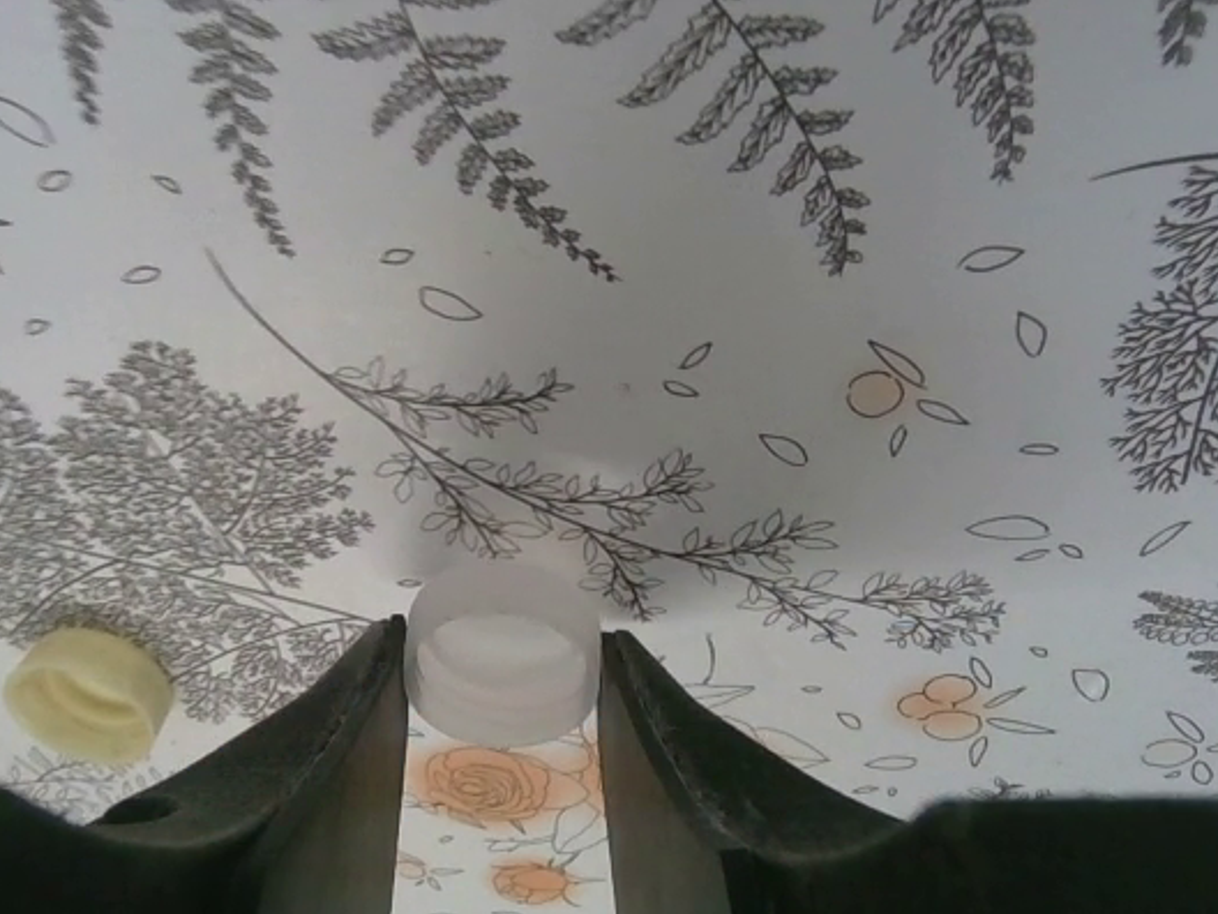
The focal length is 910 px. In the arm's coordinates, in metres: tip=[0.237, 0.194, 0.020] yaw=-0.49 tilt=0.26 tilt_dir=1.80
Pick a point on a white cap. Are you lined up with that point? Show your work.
White cap: at (504, 647)
Going straight down, the gripper lands at: (503, 643)
Gap right in the picture: about 0.002 m
Gap up in the picture: about 0.009 m
Picture right, in the arm's axes = (cos(yaw), sin(yaw)) = (cos(-0.49), sin(-0.49)) = (0.882, -0.471)
Picture up, in the arm's axes = (-sin(yaw), cos(yaw)) = (0.471, 0.882)
Move = gap right * picture right + gap up * picture up = 0.002 * (0.882, -0.471) + 0.009 * (0.471, 0.882) = (0.006, 0.007) m
New position = tip + move = (0.237, 0.194) + (0.006, 0.007) = (0.243, 0.201) m
Distance to move = sqrt(0.006^2 + 0.007^2) = 0.009 m
Lined up (within 0.02 m)? 0.009 < 0.02, so yes
